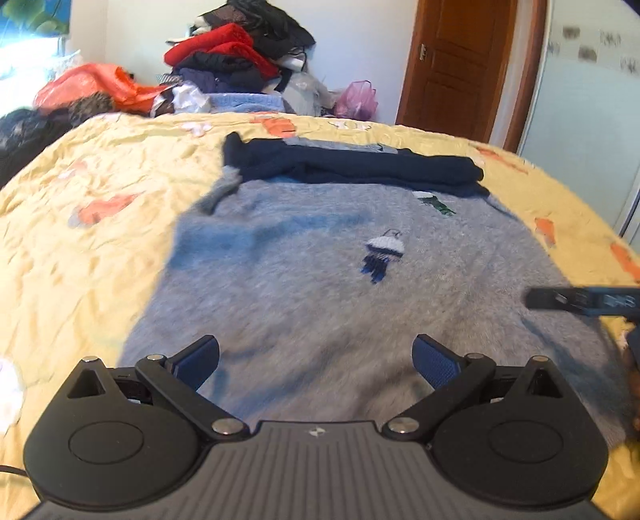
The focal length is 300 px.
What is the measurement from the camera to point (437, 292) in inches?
8.70

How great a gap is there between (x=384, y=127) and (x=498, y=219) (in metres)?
0.43

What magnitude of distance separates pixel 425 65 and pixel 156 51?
2.24 m

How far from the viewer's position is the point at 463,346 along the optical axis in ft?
0.59

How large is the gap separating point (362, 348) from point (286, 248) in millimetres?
106

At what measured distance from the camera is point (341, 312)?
19.5 cm

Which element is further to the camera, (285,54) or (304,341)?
(285,54)

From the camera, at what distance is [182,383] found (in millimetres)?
76

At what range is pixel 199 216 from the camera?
221 mm

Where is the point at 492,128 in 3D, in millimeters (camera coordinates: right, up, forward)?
(1601, 1251, 2163)

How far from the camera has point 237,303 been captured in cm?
19.0

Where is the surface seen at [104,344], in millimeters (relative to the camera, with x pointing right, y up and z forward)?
(-133, -49, 149)

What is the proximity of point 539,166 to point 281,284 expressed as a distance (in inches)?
58.61

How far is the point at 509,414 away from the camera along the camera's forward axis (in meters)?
0.06

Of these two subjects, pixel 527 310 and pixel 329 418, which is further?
pixel 527 310

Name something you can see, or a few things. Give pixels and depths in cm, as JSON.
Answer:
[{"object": "brown door", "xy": [460, 68], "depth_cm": 185.7}, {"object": "yellow bedspread", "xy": [100, 248], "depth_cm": 21.5}, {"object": "grey knitted sweater", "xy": [320, 296], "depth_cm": 20.4}]

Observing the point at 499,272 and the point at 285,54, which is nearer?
the point at 499,272

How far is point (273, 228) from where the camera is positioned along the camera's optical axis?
24.9 cm
